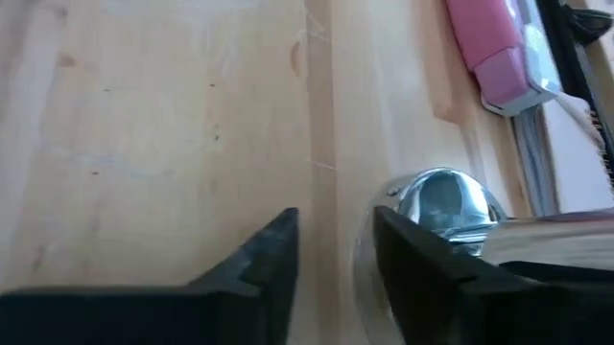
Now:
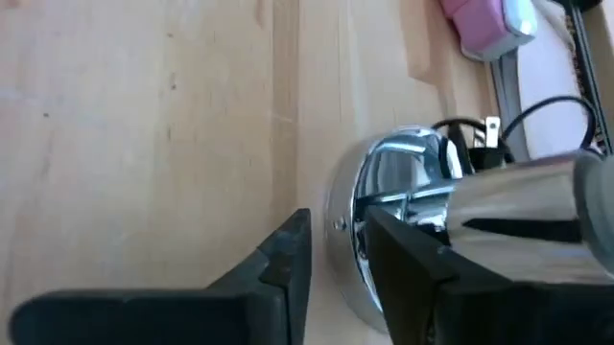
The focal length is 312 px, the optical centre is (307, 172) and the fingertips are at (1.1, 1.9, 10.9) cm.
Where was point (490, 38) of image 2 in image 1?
[511, 93]
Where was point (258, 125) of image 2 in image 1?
[298, 171]
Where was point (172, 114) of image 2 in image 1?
[215, 164]
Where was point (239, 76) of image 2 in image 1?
[278, 123]
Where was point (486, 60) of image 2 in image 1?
[507, 115]
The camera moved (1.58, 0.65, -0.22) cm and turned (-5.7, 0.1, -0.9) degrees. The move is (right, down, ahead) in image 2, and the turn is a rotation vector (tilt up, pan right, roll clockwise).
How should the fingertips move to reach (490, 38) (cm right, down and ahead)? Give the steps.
Same point in image 1: (511, 93)
Lens distortion: small
Without the rotation = (511, 93) rotated by (5.7, -0.1, 0.9) degrees = (518, 62)
Disparity in x = 518 - 490 = 28 px
Pixels from centre = 518 - 307 = 211 px
Depth = (focal length × move right - pixels from centre × move ahead) / disparity = (312 × 1.58 - 211 × (-0.22)) / 28 = (492.96 - (-46.42)) / 28 = 539.38 / 28 = 19.3 cm
Right of the camera = (x - centre x) × depth / focal length = (490 - 307) × 19.3 / 312 = 11.3 cm
Down from the camera = (y - centre y) × depth / focal length = (38 - 172) × 19.3 / 312 = -8.3 cm
Offset = (right, down, depth) - fingertips = (11.3, -8.3, 19.3) - (1.1, 1.9, 10.9) = (10.2, -10.2, 8.4) cm
Would closing now pinch that exact spot? no
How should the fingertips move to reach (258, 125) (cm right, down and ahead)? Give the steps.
Same point in image 1: (298, 171)
Lens distortion: small
Without the rotation = (298, 171) rotated by (5.7, -0.1, 0.9) degrees = (298, 140)
Disparity in x = 298 - 258 = 40 px
Pixels from centre = 298 - 307 = -9 px
Depth = (focal length × move right - pixels from centre × move ahead) / disparity = (312 × 1.58 - (-9) × (-0.22)) / 40 = (492.96 - 1.98) / 40 = 490.98 / 40 = 12.3 cm
Right of the camera = (x - centre x) × depth / focal length = (258 - 307) × 12.3 / 312 = -1.9 cm
Down from the camera = (y - centre y) × depth / focal length = (125 - 172) × 12.3 / 312 = -1.9 cm
Offset = (right, down, depth) - fingertips = (-1.9, -1.9, 12.3) - (1.1, 1.9, 10.9) = (-3.0, -3.8, 1.4) cm
Would closing now pinch that exact spot? no
